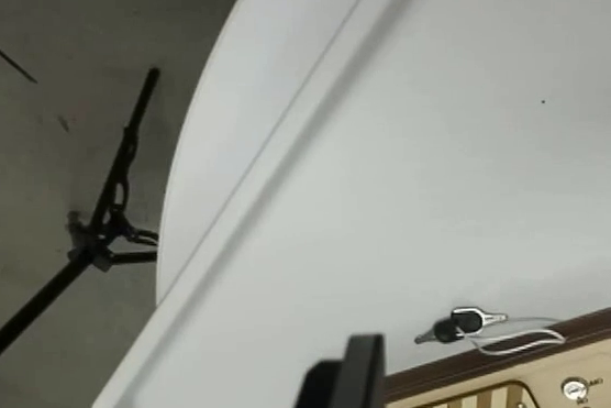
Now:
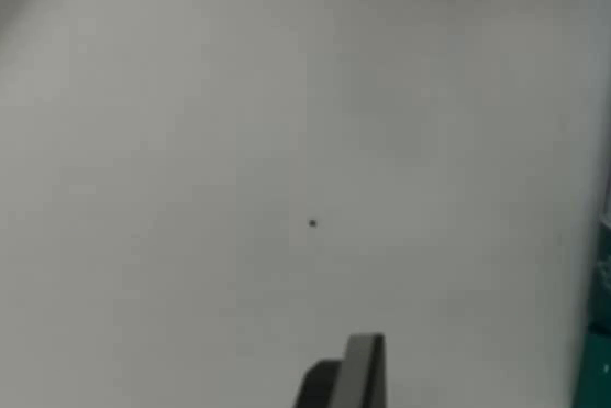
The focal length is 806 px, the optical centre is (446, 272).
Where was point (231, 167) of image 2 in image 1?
[504, 77]
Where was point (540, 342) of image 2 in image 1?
out of view
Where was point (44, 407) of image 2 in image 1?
[412, 203]
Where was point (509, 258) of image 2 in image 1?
out of view
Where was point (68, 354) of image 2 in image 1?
[425, 175]
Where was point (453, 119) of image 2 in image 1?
out of view
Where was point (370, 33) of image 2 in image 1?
[570, 7]
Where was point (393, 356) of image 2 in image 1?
[584, 164]
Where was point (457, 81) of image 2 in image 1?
out of view
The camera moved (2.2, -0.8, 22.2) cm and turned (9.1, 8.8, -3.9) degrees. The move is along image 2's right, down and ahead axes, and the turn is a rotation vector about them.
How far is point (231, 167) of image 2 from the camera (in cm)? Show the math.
Same point in image 1: (504, 77)
Lens distortion: small
With the camera's turn undone = (504, 77) rotated by (-9.1, -8.8, 3.9) degrees = (388, 209)
Shift in x = 388 - 231 = 157 px
Pixels from centre = 388 - 446 = -58 px
Depth = (focal length * move right - pixels from centre * move ahead) / shift = (806 * 2.2 - (-58) * 22.2) / 157 = (1773.2 - (-1287.6)) / 157 = 3060.8 / 157 = 19.5 cm
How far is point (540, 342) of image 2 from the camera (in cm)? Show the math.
Same point in image 1: out of view, so can't triangulate
Depth by eye ≈ 20.6 cm
